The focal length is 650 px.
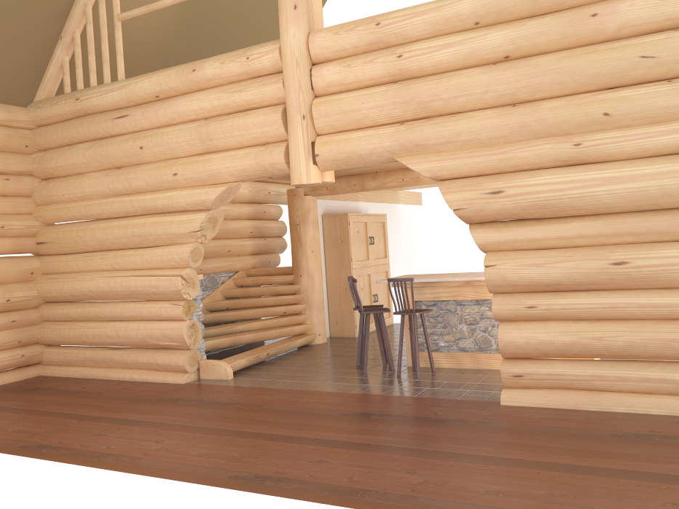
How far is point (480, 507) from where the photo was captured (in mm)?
4344

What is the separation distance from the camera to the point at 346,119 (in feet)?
25.5

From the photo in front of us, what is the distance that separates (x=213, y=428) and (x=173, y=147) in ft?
13.8

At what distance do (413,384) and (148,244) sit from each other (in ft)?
14.4

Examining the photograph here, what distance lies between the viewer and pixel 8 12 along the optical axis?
9.31 meters

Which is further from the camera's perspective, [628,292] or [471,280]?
[471,280]

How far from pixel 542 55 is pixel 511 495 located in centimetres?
446

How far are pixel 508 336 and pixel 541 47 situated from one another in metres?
3.05

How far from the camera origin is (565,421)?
615 cm

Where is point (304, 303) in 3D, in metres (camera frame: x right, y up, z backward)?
(-0.66, -0.90, -11.96)

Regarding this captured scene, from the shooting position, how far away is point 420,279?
9010mm

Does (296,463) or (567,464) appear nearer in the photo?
(567,464)

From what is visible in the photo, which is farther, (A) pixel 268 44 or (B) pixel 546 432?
(A) pixel 268 44

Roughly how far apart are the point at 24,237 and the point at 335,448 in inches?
283

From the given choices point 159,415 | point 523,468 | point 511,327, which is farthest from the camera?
point 159,415

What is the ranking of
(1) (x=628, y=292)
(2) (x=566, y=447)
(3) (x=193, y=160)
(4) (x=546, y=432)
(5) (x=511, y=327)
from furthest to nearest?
(3) (x=193, y=160), (5) (x=511, y=327), (1) (x=628, y=292), (4) (x=546, y=432), (2) (x=566, y=447)

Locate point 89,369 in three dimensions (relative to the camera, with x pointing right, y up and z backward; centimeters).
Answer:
(-390, -179, -1003)

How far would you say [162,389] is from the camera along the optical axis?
28.8ft

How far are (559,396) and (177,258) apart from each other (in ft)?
17.7

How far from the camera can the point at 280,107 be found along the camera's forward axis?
8.22 m

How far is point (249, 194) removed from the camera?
12.5 m

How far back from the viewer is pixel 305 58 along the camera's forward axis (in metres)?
7.97

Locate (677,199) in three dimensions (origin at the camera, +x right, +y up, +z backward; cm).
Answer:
(319, 52, -612)
